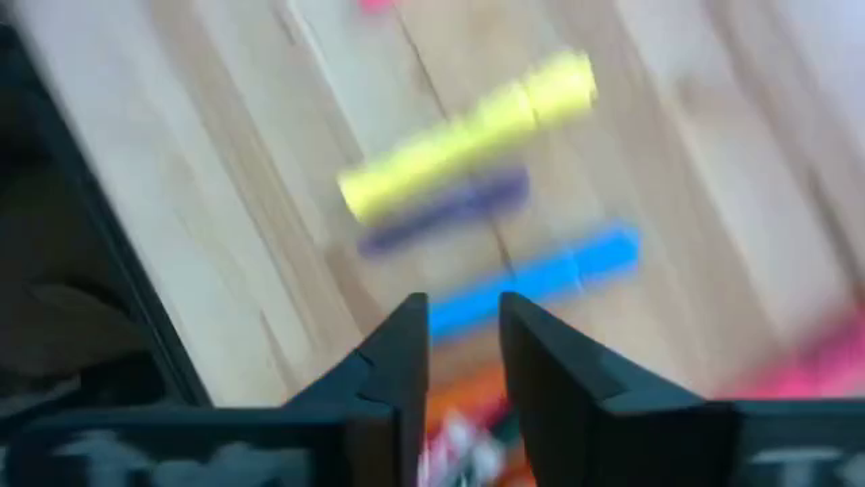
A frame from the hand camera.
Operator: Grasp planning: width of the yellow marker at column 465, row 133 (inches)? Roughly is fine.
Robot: approximately 1 in
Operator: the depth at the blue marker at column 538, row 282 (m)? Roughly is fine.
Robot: approximately 0.21 m
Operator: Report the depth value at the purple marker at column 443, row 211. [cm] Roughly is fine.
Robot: approximately 22 cm
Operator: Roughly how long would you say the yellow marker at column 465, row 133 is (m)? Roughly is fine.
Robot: approximately 0.13 m
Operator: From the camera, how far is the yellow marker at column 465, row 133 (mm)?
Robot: approximately 205 mm
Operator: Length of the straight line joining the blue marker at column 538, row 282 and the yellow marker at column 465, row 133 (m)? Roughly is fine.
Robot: approximately 0.08 m
